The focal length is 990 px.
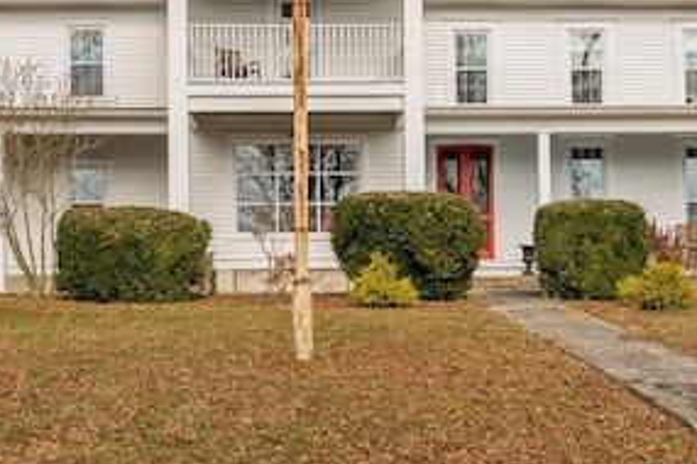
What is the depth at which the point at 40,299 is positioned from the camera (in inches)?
616

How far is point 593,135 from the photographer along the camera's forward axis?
20240mm

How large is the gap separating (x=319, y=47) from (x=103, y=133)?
4.25 m

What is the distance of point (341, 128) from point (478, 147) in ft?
9.71

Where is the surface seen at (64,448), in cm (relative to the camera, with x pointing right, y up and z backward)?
(-186, -141, -660)

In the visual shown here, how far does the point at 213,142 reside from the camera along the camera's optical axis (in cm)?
1930

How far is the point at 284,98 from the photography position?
17.1 metres

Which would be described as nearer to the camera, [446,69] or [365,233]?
[365,233]

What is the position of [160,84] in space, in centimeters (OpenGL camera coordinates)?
(-373, 292, -1932)

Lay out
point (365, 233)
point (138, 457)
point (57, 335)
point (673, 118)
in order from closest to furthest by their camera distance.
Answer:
point (138, 457), point (57, 335), point (365, 233), point (673, 118)

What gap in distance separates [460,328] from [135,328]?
3.94m

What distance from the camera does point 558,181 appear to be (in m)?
20.5

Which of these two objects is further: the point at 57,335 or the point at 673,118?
the point at 673,118

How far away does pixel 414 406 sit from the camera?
7925 mm

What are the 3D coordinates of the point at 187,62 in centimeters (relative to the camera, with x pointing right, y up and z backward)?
(-283, 297, -1709)

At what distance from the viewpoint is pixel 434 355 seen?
404 inches

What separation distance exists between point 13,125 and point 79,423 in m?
10.6

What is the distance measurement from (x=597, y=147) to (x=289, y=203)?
6.47 metres

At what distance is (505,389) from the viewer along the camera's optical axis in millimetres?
8666

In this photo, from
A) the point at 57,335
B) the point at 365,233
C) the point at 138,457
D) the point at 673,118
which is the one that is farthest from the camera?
the point at 673,118

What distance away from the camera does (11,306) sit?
47.5 feet

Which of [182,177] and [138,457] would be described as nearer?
[138,457]

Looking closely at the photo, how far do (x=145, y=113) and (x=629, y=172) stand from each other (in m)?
9.91
